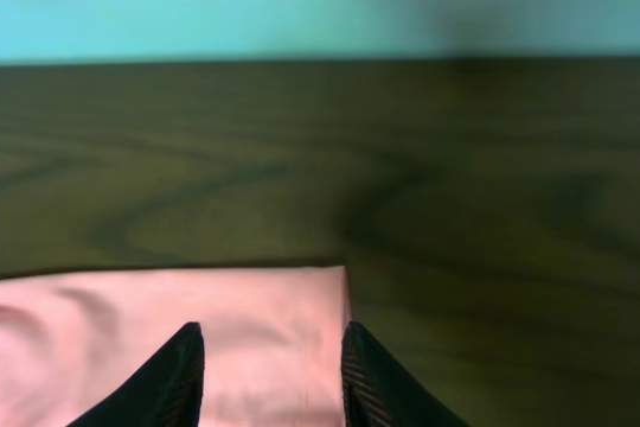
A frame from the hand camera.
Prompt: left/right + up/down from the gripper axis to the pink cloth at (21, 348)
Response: It's 0.129 m to the left and 0.074 m down.

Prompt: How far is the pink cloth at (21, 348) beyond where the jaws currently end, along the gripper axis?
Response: 0.076 m.

